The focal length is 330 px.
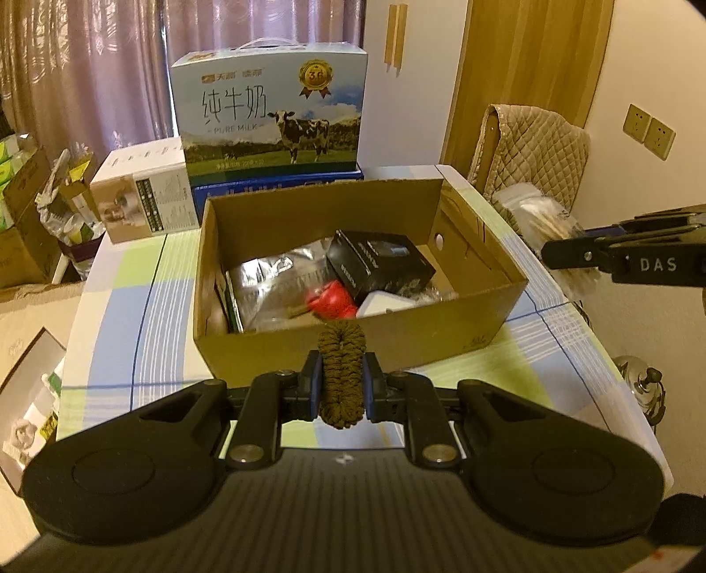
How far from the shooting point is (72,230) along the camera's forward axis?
31.01 inches

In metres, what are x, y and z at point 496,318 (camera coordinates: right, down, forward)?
(0.176, 0.044, 0.353)

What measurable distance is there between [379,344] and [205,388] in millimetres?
238

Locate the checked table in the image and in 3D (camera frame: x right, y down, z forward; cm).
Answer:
[124, 273], at (-36.2, -1.1, 45.5)

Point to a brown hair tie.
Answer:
(342, 373)

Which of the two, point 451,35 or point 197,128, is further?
point 451,35

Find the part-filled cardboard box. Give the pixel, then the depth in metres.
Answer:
(441,335), 0.339 metres

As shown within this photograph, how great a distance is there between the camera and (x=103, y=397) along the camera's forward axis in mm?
315

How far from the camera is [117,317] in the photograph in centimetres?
39.8

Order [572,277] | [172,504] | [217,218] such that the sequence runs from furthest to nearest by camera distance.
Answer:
[217,218] > [572,277] > [172,504]

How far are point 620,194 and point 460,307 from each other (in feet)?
2.73

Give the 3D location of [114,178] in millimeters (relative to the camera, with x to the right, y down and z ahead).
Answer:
(-372, -165, 418)

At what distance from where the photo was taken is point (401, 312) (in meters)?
0.28

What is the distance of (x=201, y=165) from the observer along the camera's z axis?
44.9 cm

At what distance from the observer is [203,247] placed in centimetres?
32.5

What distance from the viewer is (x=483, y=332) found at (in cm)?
36.9

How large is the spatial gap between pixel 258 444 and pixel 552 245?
20.1cm

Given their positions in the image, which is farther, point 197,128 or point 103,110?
point 103,110

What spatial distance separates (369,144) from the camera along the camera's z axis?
4.287 ft

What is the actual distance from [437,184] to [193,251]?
1.312ft
